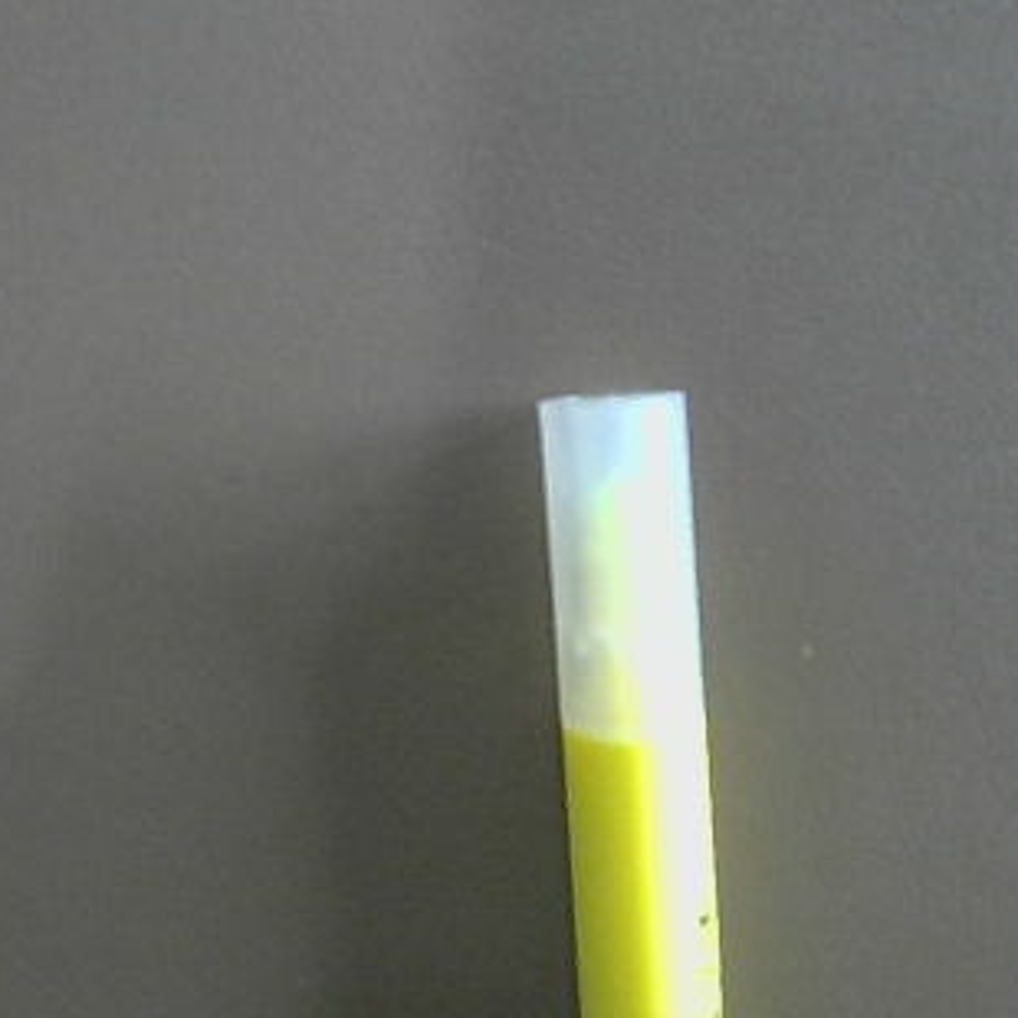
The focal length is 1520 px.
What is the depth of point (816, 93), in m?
0.167
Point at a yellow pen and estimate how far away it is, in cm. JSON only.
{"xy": [609, 448], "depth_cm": 15.7}
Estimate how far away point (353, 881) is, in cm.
17.2
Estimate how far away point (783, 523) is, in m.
0.169
